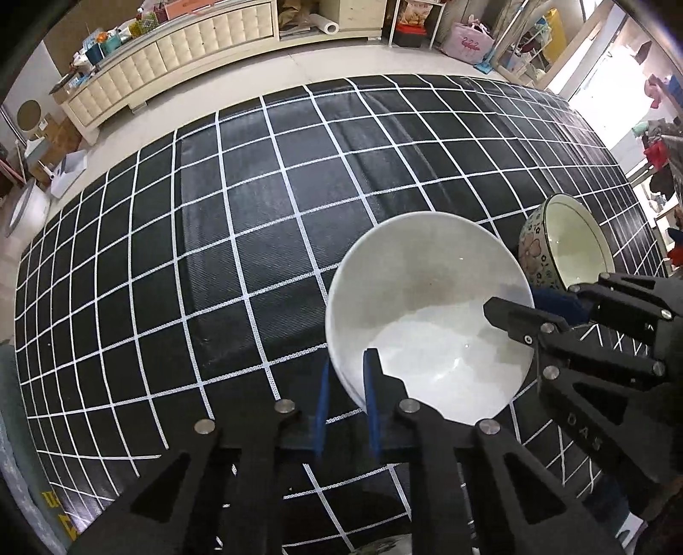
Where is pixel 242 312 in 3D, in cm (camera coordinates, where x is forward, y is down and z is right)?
(16.3, 1.7, -6.8)

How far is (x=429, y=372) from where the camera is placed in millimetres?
145

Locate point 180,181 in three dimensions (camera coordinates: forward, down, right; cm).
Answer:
(18.8, -9.5, -14.9)

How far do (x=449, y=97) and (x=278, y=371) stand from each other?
1.140ft

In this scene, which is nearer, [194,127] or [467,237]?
[467,237]

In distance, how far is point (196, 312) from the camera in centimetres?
16.0

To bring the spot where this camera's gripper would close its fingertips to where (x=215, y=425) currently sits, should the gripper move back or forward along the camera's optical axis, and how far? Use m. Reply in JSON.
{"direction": "back", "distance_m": 0.067}

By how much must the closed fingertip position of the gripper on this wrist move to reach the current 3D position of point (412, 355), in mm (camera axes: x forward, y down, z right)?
(19, 7, 40)

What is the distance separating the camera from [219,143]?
200 millimetres

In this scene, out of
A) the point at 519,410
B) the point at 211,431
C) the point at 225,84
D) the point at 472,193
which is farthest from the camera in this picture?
the point at 225,84

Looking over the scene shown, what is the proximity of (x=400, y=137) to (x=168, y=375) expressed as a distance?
278mm

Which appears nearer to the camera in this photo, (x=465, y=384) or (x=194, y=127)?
(x=465, y=384)

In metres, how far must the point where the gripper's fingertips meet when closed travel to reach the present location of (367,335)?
0.019

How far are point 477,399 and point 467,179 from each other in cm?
18.6

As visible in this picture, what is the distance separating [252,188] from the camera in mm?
188

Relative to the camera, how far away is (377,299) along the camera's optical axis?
143 mm

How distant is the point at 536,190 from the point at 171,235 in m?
0.355

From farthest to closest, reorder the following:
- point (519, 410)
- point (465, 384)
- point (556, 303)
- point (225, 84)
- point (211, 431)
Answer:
point (225, 84) → point (519, 410) → point (465, 384) → point (556, 303) → point (211, 431)

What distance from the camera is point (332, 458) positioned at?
142 millimetres

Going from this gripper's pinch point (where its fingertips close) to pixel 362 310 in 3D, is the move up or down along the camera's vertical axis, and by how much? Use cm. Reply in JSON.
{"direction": "up", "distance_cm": 2.2}

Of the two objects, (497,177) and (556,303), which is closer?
(556,303)

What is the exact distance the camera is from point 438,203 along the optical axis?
0.641 ft

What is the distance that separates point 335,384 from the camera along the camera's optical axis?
0.156m

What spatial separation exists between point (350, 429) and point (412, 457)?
9.5cm

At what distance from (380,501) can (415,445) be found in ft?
0.410

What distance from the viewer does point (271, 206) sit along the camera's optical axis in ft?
0.607

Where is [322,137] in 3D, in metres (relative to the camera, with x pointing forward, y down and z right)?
(0.207, -0.134, -0.020)
